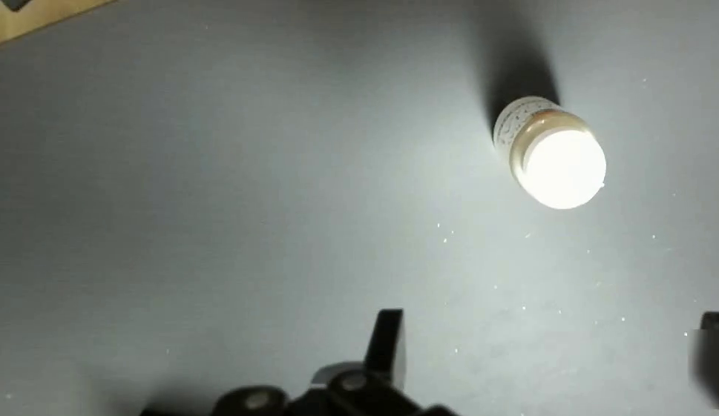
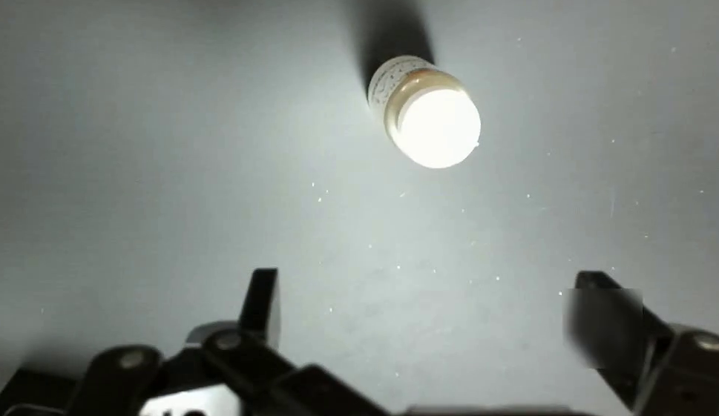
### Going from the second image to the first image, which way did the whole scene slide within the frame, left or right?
right

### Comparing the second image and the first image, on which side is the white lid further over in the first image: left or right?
right

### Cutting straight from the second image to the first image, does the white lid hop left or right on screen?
right

